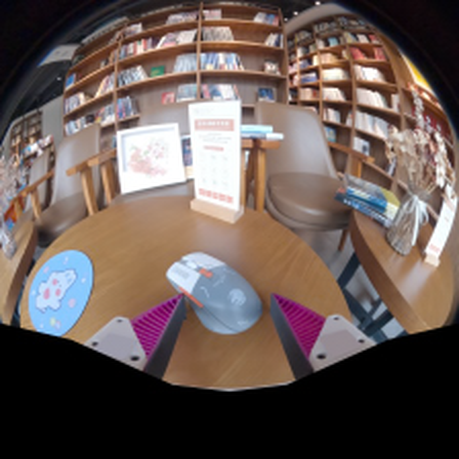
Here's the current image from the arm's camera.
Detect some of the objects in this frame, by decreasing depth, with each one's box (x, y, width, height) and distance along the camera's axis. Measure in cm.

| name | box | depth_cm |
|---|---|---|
| book | [324, 125, 12, 18] | 213.7 |
| book | [162, 92, 12, 13] | 142.7 |
| book | [258, 88, 17, 14] | 142.6 |
| brown leather chair | [254, 102, 96, 128] | 80.4 |
| brown leather chair | [111, 100, 84, 105] | 76.3 |
| white picture frame | [117, 123, 69, 72] | 67.4 |
| book | [334, 189, 57, 38] | 40.6 |
| book | [344, 174, 56, 41] | 36.4 |
| white menu sign | [189, 100, 53, 111] | 28.1 |
| gray computer mouse | [166, 252, 96, 82] | 17.3 |

